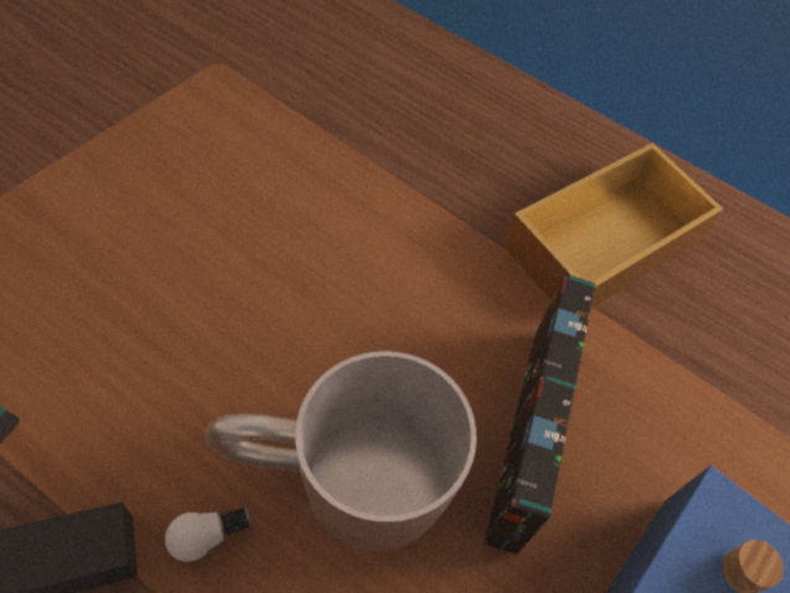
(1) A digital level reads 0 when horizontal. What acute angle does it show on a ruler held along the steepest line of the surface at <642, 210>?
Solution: 0°
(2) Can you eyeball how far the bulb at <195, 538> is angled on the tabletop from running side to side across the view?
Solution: 20°
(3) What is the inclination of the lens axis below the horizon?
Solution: 57°
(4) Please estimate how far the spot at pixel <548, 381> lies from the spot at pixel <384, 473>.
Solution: 9.0 cm
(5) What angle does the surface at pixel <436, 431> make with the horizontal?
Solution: 86°
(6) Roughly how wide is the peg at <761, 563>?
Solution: 1.8 cm
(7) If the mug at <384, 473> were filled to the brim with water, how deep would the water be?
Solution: 5.6 cm
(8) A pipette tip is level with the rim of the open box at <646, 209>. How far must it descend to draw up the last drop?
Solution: 2.8 cm
